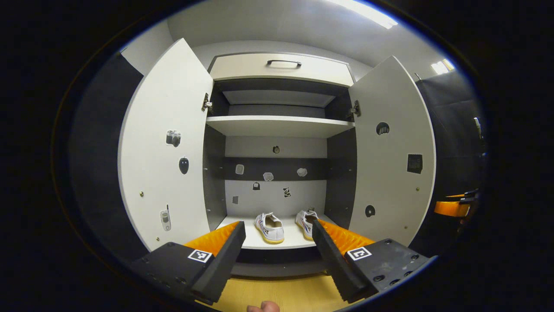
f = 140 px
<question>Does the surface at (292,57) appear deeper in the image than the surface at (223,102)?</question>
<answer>no</answer>
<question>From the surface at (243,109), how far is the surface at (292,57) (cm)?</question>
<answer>36.7</answer>
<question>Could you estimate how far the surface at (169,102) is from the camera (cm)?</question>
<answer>19.4</answer>
